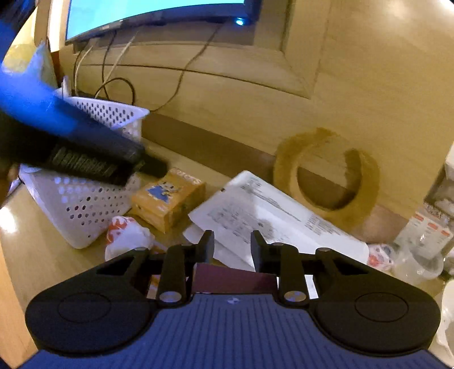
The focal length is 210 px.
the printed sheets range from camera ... 0.30 meters
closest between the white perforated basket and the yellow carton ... the white perforated basket
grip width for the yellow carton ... 0.08 meters
